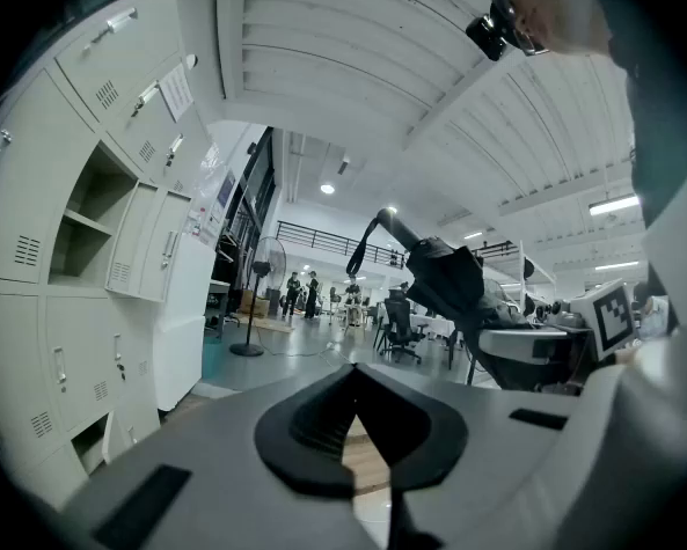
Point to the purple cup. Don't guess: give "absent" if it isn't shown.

absent

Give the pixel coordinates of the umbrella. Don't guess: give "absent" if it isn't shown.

(443, 280)

